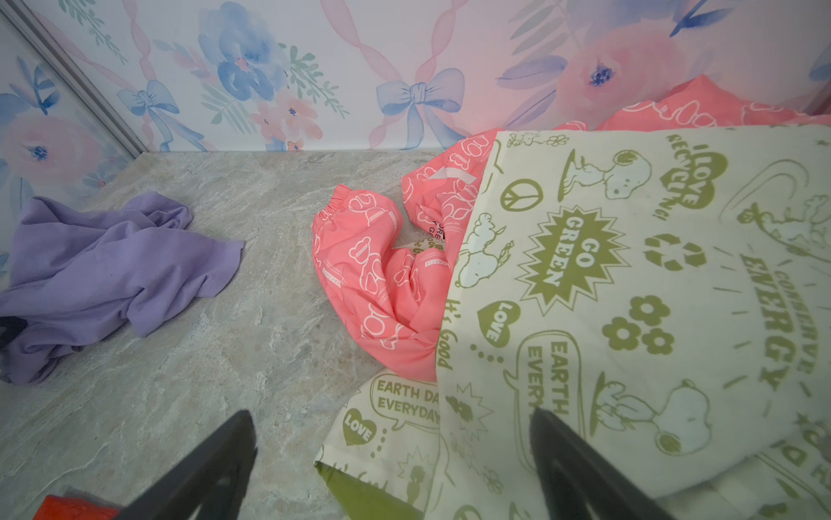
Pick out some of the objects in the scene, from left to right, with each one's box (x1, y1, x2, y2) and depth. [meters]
- purple cloth: [0, 192, 244, 384], 0.334 m
- pink printed fabric: [312, 76, 831, 381], 0.282 m
- green Snoopy print fabric: [383, 125, 831, 520], 0.161 m
- red object: [596, 75, 831, 131], 0.296 m

